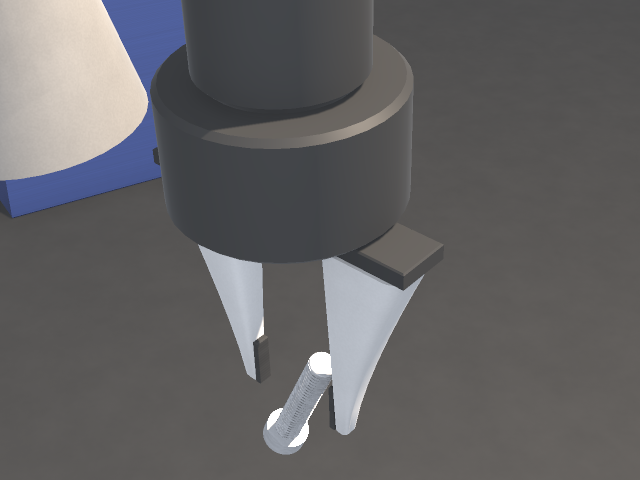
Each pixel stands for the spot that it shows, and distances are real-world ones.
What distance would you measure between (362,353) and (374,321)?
1.8 centimetres

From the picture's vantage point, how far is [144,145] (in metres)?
1.912

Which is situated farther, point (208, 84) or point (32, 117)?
point (32, 117)

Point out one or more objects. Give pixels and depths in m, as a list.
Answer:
- bolt (298,407): 0.368 m

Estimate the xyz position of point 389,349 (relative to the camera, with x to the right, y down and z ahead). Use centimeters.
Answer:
(10.0, 15.8, 155.1)

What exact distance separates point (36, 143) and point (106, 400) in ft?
3.772

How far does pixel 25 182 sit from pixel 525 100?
1040mm

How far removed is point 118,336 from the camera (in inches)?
61.95

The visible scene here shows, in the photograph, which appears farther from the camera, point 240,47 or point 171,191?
point 171,191

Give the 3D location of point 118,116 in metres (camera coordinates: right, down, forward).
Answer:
(-0.069, -0.042, 0.368)

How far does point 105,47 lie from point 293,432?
14.9 centimetres

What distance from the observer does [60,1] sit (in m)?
0.345

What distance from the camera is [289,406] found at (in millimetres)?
371

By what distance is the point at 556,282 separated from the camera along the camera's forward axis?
5.556ft

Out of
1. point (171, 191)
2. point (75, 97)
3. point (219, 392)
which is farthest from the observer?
point (219, 392)

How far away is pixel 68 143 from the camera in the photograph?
0.356 meters

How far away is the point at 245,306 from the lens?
360mm

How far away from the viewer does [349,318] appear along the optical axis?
1.038 ft
